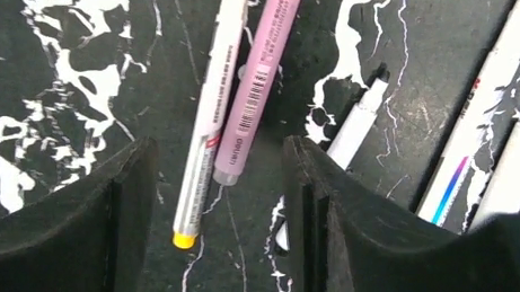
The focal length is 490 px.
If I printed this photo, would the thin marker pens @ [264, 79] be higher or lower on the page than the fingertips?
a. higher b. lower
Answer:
a
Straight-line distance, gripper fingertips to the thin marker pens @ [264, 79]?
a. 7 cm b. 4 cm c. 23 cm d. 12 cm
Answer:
b
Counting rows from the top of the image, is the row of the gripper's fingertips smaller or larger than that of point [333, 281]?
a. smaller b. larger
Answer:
a
